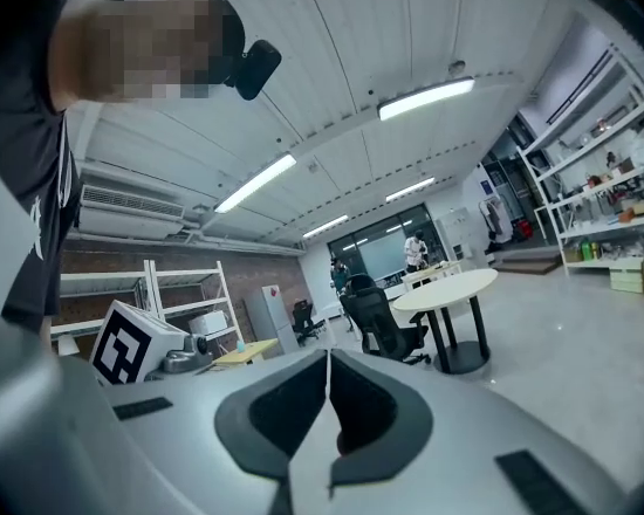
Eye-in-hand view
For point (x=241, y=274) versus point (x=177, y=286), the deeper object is point (x=241, y=274).
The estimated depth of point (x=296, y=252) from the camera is 4.91 m.
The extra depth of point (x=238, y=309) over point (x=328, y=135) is 1.27 m.
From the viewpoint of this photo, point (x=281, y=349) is 2.96 m away.
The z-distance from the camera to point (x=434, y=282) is 1.73 m.
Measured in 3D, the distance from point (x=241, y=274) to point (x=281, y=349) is 1.75 m.
